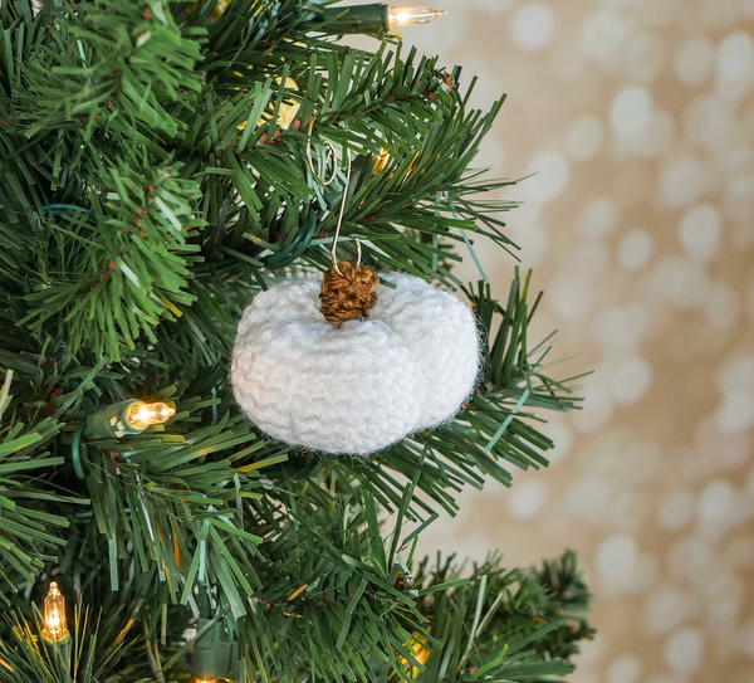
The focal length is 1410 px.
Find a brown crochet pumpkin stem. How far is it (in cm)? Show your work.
Location: (348, 292)
Opposite edges: (326, 317), (370, 267)
Span in pixels = √((370 - 326)² + (317 - 267)²) = 67 px
Physical span ≈ 1.8 cm
Distance = focal length · physical span / span in pixels = 1410 · 1.8 / 67 = 37.9 cm
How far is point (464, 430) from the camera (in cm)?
43.2
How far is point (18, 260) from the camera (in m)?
0.37
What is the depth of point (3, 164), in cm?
36.7
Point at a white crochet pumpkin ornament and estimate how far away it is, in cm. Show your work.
Location: (352, 360)
Opposite edges: (231, 370), (478, 347)
Span in pixels = √((478 - 231)² + (370 - 347)²) = 248 px
Physical span ≈ 6.3 cm
Distance = focal length · physical span / span in pixels = 1410 · 6.3 / 248 = 35.8 cm
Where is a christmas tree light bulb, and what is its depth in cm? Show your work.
Location: (54, 615)
Opposite edges: (53, 581), (55, 642)
Span in pixels = √((55 - 53)² + (642 - 581)²) = 61 px
Physical span ≈ 1.6 cm
Distance = focal length · physical span / span in pixels = 1410 · 1.6 / 61 = 37.0 cm
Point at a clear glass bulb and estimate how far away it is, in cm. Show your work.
Location: (412, 15)
Opposite edges: (390, 18), (446, 13)
Span in pixels = √((446 - 390)² + (18 - 13)²) = 56 px
Physical span ≈ 1.6 cm
Distance = focal length · physical span / span in pixels = 1410 · 1.6 / 56 = 40.3 cm
